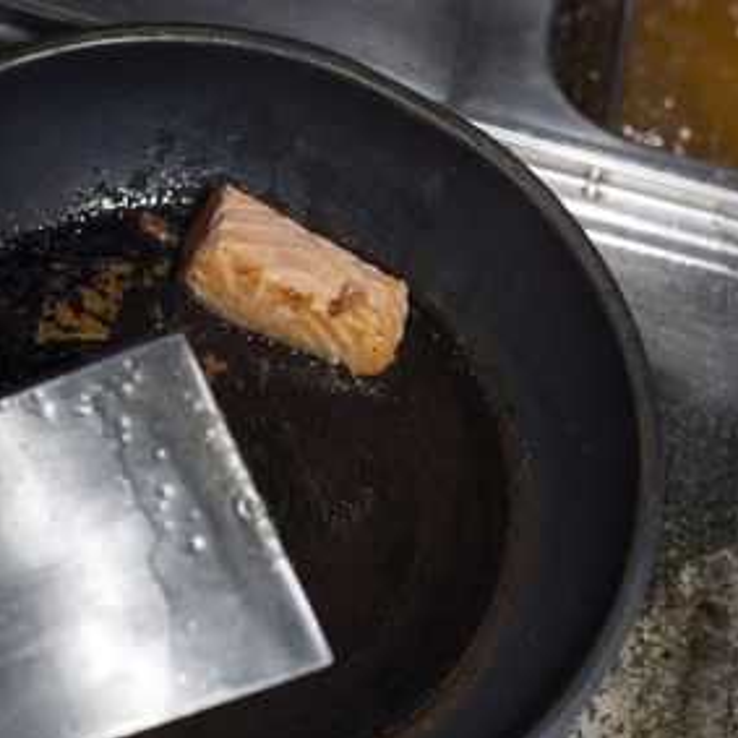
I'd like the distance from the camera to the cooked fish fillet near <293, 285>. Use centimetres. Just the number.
74.6

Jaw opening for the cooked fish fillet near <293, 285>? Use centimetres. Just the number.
3.7

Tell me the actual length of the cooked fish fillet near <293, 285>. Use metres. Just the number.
0.078

